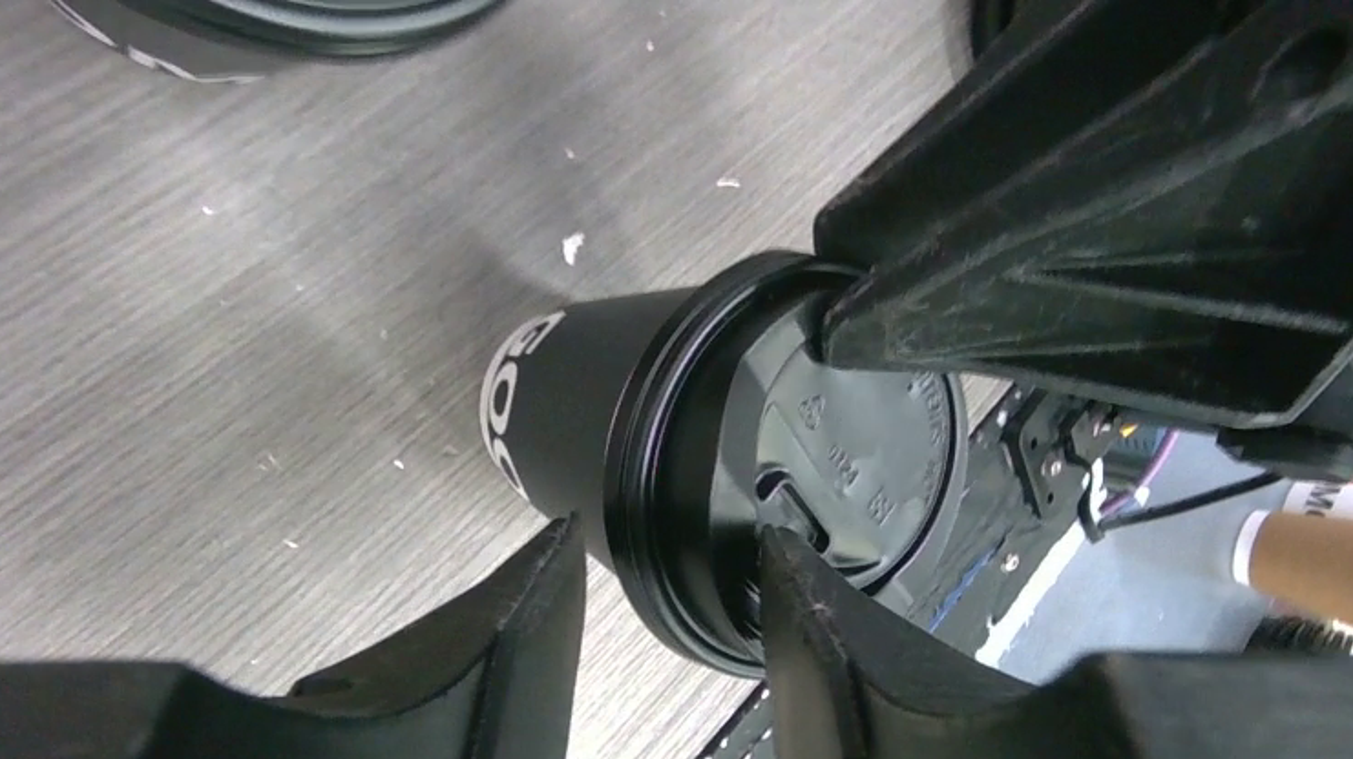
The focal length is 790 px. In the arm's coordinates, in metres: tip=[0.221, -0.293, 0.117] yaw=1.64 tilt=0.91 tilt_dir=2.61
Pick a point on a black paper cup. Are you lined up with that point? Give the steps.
Black paper cup: pixel (672, 424)
Spot straight below the gripper: (667, 537)
Gap right in the image ≈ -0.001 m
Gap up in the image ≈ 0.022 m
Image right, in the arm's axes = (cos(yaw), sin(yaw)) = (cos(1.64), sin(1.64)) = (-0.069, 0.998)
Image up, in the arm's axes = (-sin(yaw), cos(yaw)) = (-0.998, -0.069)
Move = gap right · image right + gap up · image up = -0.001 · (-0.069, 0.998) + 0.022 · (-0.998, -0.069) = (-0.022, -0.003) m
Goal = tip + move = (0.221, -0.293) + (-0.022, -0.003) = (0.199, -0.296) m
Length of the move = √((-0.022)² + (-0.003)²) = 0.022 m
Lined up (within 0.02 m)? 0.022 ≥ 0.02, so no
